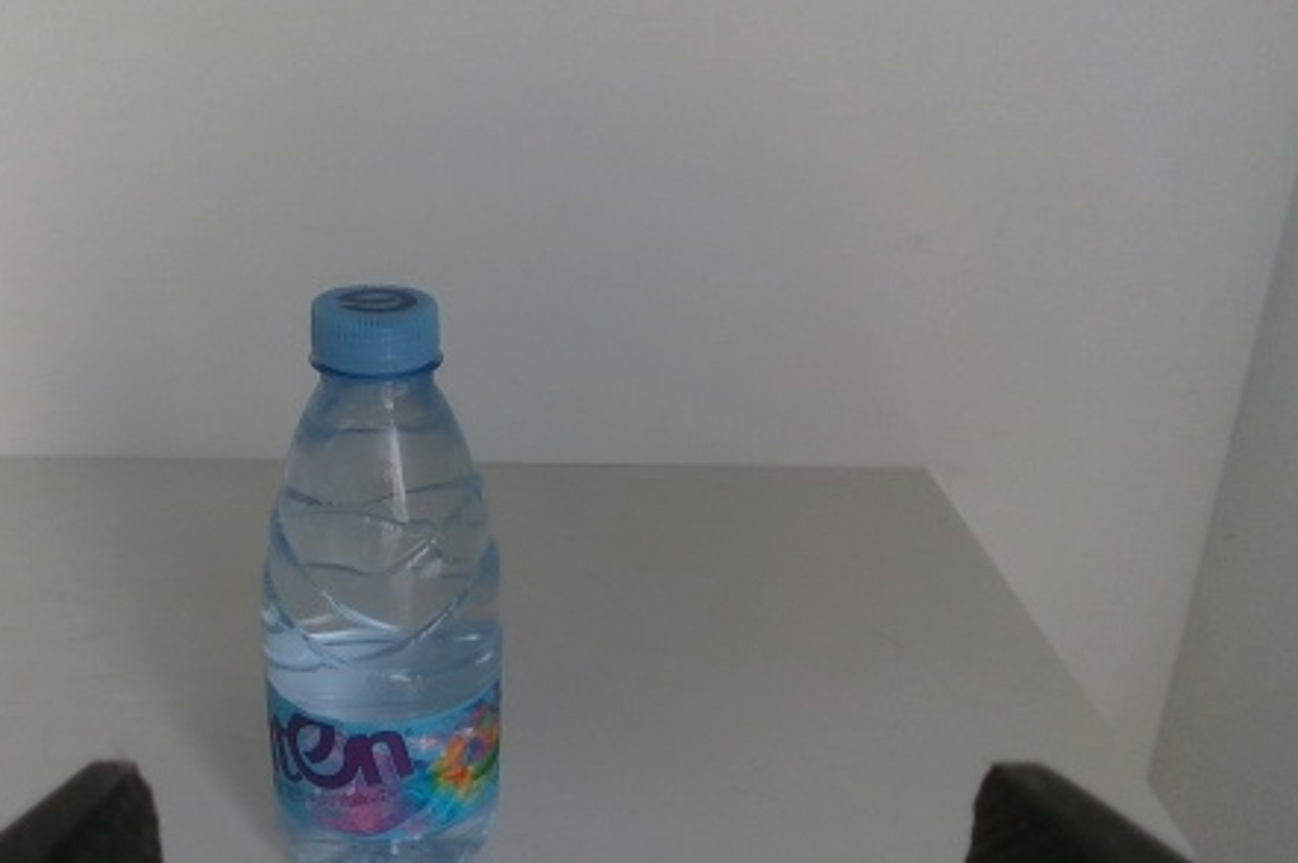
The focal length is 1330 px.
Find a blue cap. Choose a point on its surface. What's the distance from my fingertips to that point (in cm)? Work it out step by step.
Where the fingertips would meet: at (572, 847), depth ~ 11.9 cm
Blue cap: at (371, 321), depth ~ 32.0 cm
Forward = object depth - fingertip depth = 32.0 - 11.9 = 20.1 cm
Right of the fingertips ~ -3.7 cm
Down from the fingertips ~ -7.3 cm
Total distance = sqrt(forward**2 + right**2 + down**2) = sqrt(20.1**2 + (-3.7)**2 + (-7.3)**2) = 21.7 cm
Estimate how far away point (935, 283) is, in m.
0.624
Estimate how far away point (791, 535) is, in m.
0.595
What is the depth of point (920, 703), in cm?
47.4
